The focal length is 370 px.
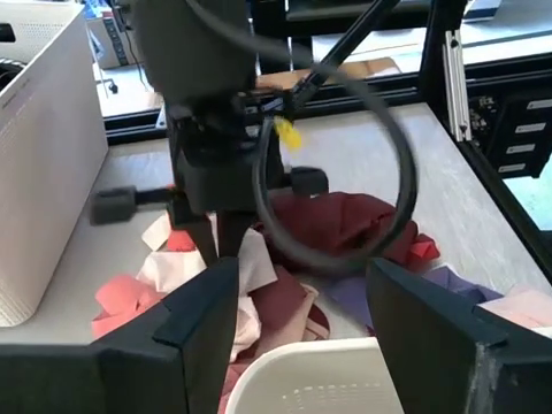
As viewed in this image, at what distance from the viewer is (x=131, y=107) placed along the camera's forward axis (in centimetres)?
67.3

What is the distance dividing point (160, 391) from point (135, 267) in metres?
0.407

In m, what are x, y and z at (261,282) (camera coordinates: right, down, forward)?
(-0.013, 0.068, 0.334)

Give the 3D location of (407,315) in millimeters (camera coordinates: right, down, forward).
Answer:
(28, 23, 81)

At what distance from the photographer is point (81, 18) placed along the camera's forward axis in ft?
1.497

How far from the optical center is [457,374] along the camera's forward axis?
64 millimetres

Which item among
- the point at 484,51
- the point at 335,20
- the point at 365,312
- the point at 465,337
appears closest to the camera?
the point at 465,337

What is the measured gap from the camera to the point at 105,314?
1.061 ft

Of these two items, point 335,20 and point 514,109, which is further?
point 335,20

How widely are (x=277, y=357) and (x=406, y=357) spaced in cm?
4.9

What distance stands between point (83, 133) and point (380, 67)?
1.705ft

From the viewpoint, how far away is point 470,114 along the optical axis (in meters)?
0.635

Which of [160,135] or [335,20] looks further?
[335,20]

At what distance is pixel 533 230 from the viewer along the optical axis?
1.337 ft

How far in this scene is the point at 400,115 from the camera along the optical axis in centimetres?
58.5

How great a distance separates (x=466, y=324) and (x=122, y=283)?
0.320 metres

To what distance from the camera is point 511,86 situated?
23.32 inches

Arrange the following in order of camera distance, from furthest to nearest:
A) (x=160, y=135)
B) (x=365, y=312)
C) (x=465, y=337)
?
(x=160, y=135) → (x=365, y=312) → (x=465, y=337)

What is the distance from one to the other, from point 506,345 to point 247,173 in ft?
0.584

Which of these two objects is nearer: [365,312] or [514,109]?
[365,312]

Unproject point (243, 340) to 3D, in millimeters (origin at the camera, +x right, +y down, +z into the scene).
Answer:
(-26, 104, 286)

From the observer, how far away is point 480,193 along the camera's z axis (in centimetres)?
45.6

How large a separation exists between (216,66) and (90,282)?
332 mm
